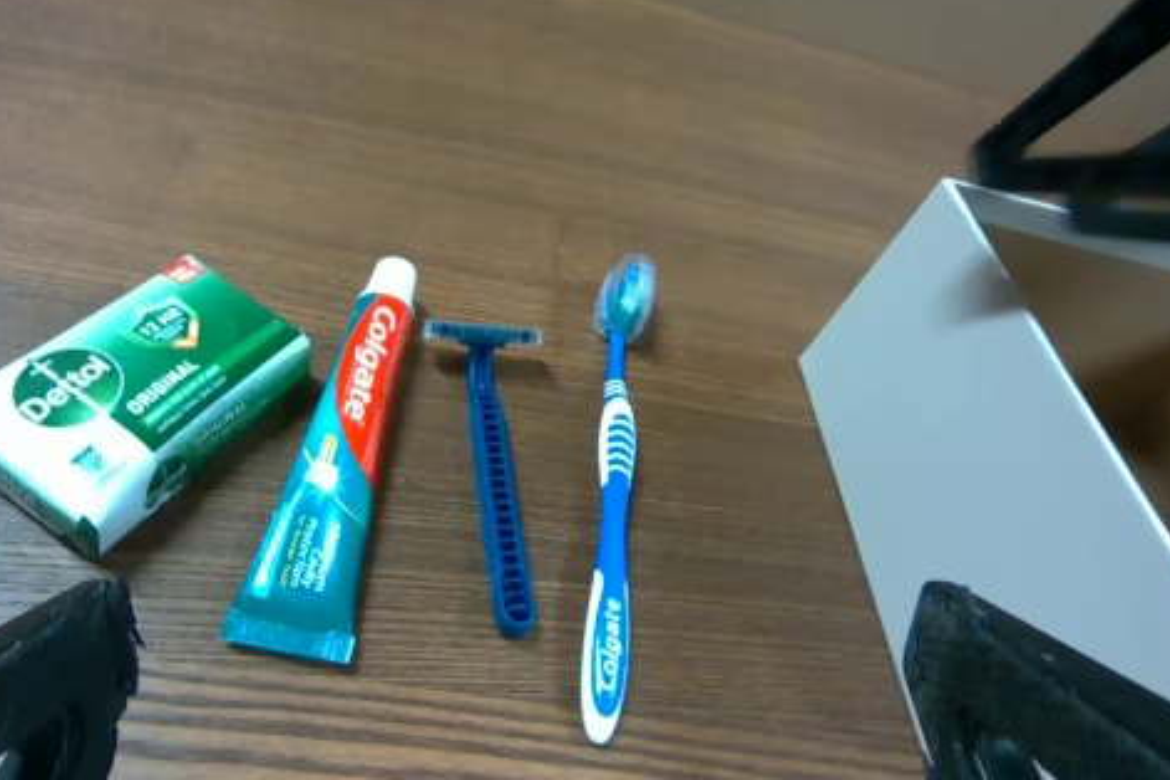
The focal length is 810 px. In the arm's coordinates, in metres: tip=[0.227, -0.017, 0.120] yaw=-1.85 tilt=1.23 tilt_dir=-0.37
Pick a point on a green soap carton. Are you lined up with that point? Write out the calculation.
Green soap carton: at (90, 428)
Going straight down, the gripper lands: below the image
Offset right in the image ≈ -0.090 m
Offset up in the image ≈ 0.086 m
Image right, in the arm's axes = (cos(yaw), sin(yaw)) = (cos(-1.85), sin(-1.85)) = (-0.276, -0.961)
Image up, in the arm's axes = (-sin(yaw), cos(yaw)) = (0.961, -0.276)
Move = offset right · image right + offset up · image up = -0.090 · (-0.276, -0.961) + 0.086 · (0.961, -0.276) = (0.107, 0.063) m
Goal = tip + move = (0.227, -0.017) + (0.107, 0.063) = (0.334, 0.046) m
Length of the move = √(0.107² + 0.063²) = 0.124 m
Lined up (within 0.02 m)? 0.124 ≥ 0.02, so no
